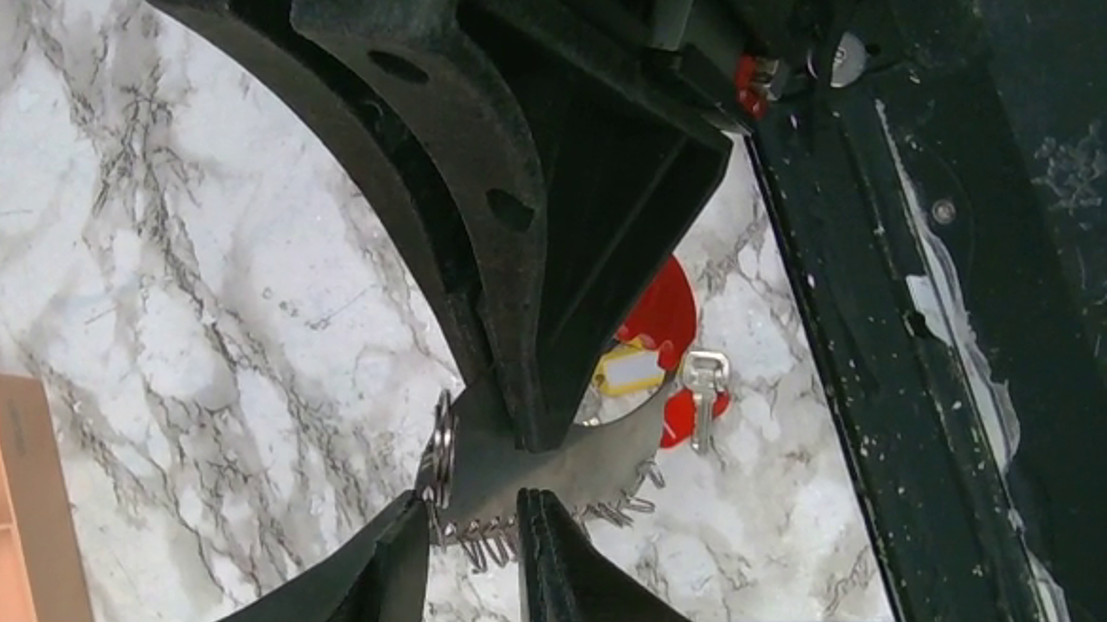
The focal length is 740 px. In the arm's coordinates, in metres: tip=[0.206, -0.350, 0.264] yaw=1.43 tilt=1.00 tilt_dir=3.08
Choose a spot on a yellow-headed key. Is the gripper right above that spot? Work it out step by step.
Yellow-headed key: pixel (631, 371)
Spot straight below the gripper: (489, 506)
Gap right in the image: about 0.045 m
Gap up in the image: about 0.068 m
Image right, in the arm's axes = (cos(yaw), sin(yaw)) = (cos(1.43), sin(1.43)) = (0.140, 0.990)
Image up, in the arm's axes = (-sin(yaw), cos(yaw)) = (-0.990, 0.140)
Move = gap right * image right + gap up * image up = 0.045 * (0.140, 0.990) + 0.068 * (-0.990, 0.140) = (-0.061, 0.054) m
New position = tip + move = (0.206, -0.350) + (-0.061, 0.054) = (0.145, -0.296) m
Length of the move = sqrt((-0.061)^2 + 0.054^2) = 0.081 m
Lined up (within 0.02 m)? 0.081 >= 0.02, so no
